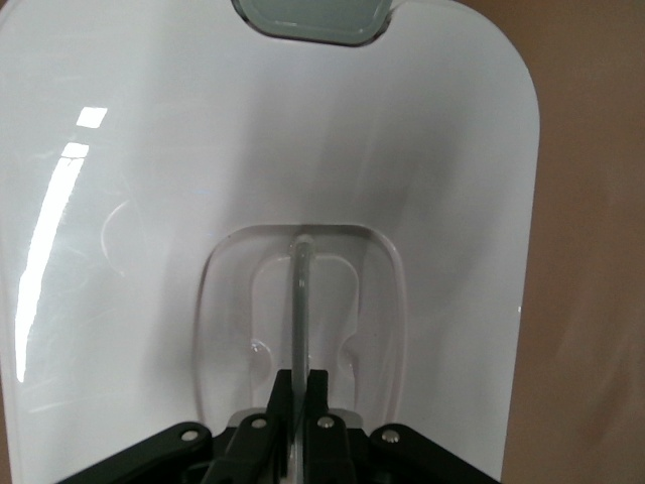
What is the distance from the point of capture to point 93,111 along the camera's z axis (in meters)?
0.158

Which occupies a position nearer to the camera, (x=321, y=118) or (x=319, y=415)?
(x=319, y=415)

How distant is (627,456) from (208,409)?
56.3 cm

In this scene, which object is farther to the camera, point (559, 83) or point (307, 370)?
point (559, 83)

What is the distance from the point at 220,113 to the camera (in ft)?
0.571

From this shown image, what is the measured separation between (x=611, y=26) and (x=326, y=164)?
38.2 cm

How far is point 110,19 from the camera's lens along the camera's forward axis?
150mm

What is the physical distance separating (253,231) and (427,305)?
9.9cm

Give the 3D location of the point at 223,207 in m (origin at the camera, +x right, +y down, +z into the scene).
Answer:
(-0.048, -0.018, 0.181)

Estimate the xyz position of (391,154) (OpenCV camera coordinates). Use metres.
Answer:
(0.032, -0.045, 0.192)

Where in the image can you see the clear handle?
(301, 303)

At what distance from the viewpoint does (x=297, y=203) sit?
18.8 centimetres

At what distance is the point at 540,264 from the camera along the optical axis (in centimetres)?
40.2

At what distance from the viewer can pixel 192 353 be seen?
18.3 centimetres

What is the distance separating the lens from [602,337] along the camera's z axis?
44.3 centimetres

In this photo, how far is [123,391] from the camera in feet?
0.576

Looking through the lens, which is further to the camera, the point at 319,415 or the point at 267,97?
the point at 267,97

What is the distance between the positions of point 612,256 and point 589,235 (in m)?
0.044
